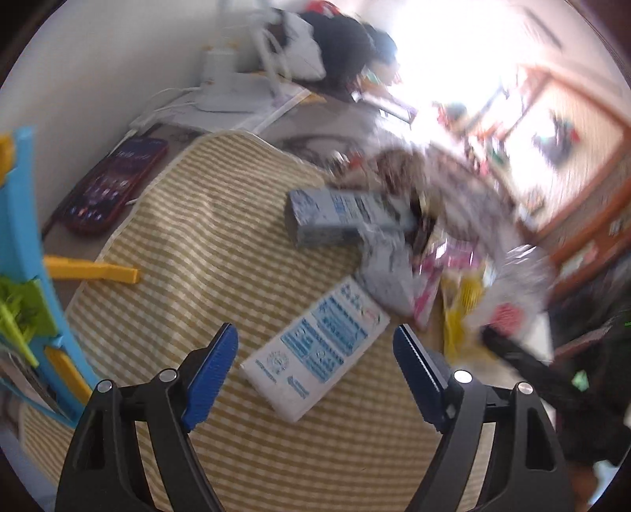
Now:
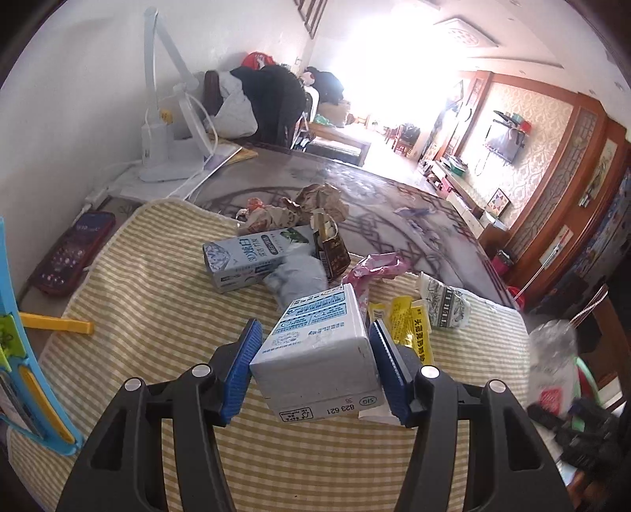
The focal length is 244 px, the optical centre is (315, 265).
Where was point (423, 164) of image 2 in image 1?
[465, 141]
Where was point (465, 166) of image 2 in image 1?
[508, 156]
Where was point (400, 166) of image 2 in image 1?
[444, 138]
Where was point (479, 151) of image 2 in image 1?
[523, 144]
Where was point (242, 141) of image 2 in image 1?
[306, 84]
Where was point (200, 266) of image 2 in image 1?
[277, 211]
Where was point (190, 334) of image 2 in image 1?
[268, 290]
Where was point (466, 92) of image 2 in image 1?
[521, 83]
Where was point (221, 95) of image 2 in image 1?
[287, 35]
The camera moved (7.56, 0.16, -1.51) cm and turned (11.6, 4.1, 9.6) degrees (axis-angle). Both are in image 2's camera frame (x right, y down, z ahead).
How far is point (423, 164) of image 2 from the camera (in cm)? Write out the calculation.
Same point in image 1: (465, 141)
Lens distortion: too large to triangulate
Depth by eye: about 388.4 cm
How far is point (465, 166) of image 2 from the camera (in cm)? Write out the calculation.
Same point in image 1: (508, 156)
Lens distortion: too large to triangulate
Depth by eye: about 304.9 cm
